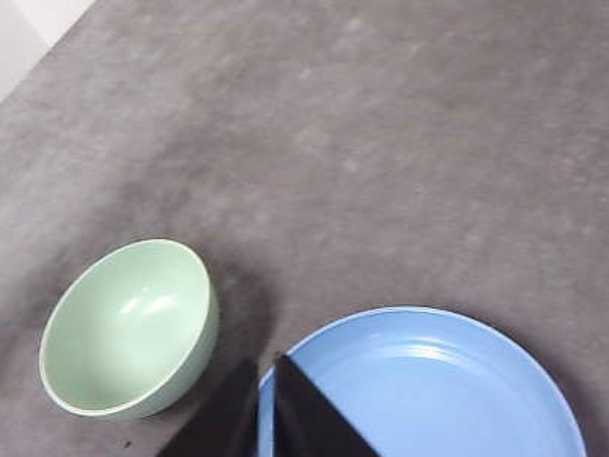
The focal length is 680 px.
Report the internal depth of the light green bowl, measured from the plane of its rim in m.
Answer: 0.046
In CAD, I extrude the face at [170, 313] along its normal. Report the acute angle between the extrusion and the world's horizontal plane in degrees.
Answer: 73
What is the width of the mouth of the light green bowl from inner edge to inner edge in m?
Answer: 0.133
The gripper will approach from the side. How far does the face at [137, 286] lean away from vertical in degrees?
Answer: 41
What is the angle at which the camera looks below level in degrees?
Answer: 48
